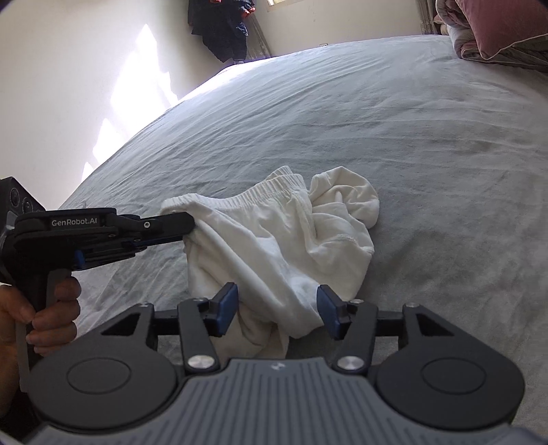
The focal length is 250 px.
Need the closer of the crumpled white shorts near (281,239) and the spot at (234,341) to the camera.

The spot at (234,341).

Measure the straight-line distance from the crumpled white shorts near (281,239) to the spot at (234,341). [inches]

About 3.0in.

What's the camera depth reading for the spot at (418,113)? [inches]

About 14.2in.

How far is the spot at (130,103) to the spot at (418,113)? [inches]

About 80.2in.

Estimate the distance that separates the spot at (436,45) and the spot at (456,135). [inches]

About 33.4in.

How much more remote from the camera is the spot at (246,78) than the spot at (436,45)? [inches]

About 16.8in.

Could you estimate how far the spot at (130,103) is from the camera? [inches]

About 63.3in.

